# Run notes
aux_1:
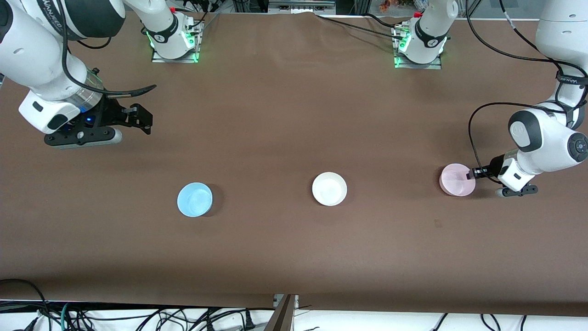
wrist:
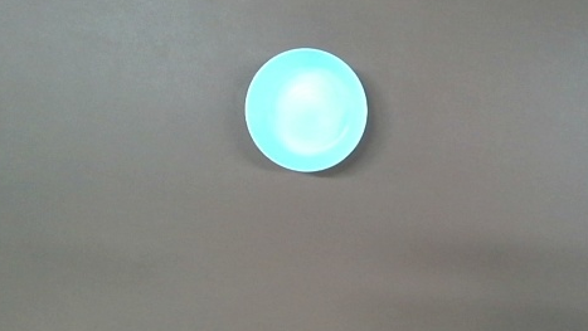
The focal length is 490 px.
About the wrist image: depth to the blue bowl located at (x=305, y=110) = 514 millimetres
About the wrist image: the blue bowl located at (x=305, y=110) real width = 124 millimetres
